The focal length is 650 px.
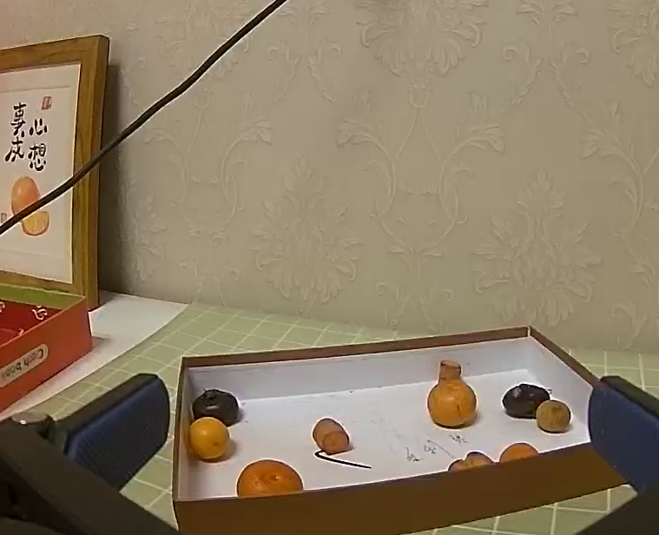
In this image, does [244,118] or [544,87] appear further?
[244,118]

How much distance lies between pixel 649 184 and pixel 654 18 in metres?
0.174

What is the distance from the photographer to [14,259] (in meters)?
0.849

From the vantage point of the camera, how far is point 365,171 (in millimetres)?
719

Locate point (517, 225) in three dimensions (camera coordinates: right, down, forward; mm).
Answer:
(201, -44, 674)

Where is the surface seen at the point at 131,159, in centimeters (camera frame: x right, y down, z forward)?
(-26.6, -14.1, 82.8)

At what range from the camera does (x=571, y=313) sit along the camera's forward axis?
67.6cm

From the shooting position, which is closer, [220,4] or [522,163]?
[522,163]

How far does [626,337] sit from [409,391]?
0.265 metres

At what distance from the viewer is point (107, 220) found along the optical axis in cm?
86.9

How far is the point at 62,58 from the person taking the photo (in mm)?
779

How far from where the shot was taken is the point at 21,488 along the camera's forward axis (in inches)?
3.21

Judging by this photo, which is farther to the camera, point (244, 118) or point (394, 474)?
point (244, 118)

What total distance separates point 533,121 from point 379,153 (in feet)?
0.568

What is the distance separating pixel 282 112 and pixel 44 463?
683 millimetres

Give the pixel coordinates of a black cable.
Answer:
(189, 82)

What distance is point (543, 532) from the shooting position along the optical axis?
383 millimetres

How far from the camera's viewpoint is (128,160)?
83.0cm

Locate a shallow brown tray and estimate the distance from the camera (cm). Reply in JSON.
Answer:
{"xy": [398, 511], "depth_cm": 38.9}
